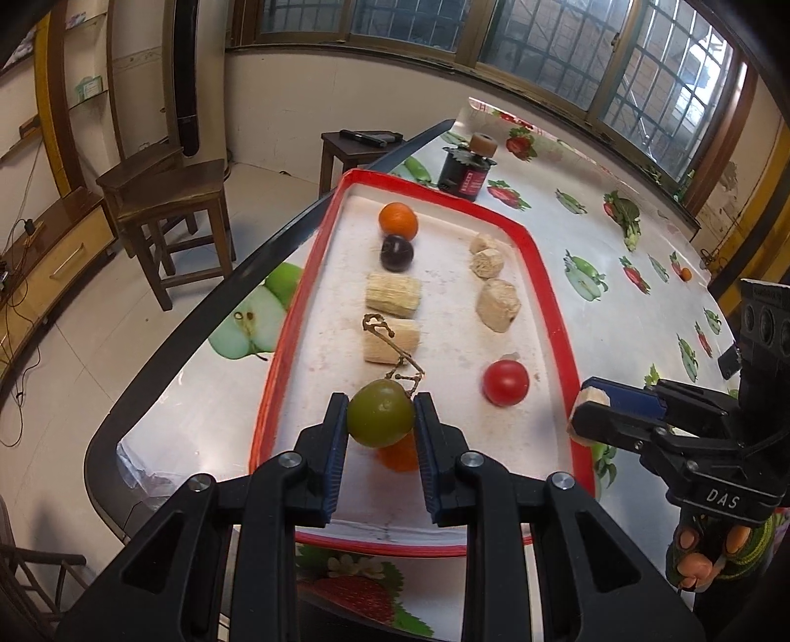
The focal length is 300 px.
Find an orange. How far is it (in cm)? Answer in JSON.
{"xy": [396, 217], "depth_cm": 23.7}
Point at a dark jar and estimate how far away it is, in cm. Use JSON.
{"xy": [467, 166], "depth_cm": 32.2}
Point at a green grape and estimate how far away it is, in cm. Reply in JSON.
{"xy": [379, 418], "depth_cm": 10.9}
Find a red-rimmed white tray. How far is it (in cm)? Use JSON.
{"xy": [379, 515], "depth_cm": 14.3}
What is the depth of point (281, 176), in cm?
170.8
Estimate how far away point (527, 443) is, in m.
0.185
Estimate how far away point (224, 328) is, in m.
0.177
